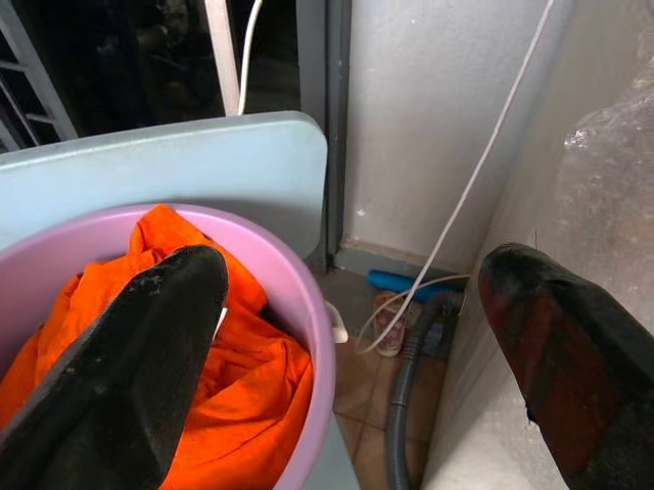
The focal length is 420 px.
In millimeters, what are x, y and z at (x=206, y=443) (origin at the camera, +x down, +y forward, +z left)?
(125, 257, 78)

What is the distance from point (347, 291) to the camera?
103.5cm

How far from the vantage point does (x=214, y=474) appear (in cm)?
26.0

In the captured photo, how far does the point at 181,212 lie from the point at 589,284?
365mm

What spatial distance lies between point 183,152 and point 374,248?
66.6 centimetres

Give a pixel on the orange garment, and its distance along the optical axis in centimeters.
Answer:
[244, 398], 27.8 centimeters

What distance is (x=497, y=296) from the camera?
9.4 cm

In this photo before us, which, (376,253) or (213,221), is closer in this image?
(213,221)

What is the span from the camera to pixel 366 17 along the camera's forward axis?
69.4 cm

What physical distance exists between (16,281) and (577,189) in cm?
44.1

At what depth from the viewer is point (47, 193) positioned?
377 millimetres

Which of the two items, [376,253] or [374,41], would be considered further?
[376,253]

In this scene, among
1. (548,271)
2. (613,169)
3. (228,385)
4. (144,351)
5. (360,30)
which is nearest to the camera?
(144,351)

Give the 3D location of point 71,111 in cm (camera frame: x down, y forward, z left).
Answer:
(-32.1, 100.9, 63.8)

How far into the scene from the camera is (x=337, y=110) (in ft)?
2.555

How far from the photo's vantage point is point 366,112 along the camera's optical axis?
0.807m

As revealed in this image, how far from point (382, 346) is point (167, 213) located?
661 millimetres

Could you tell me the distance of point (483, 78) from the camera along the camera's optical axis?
0.697m
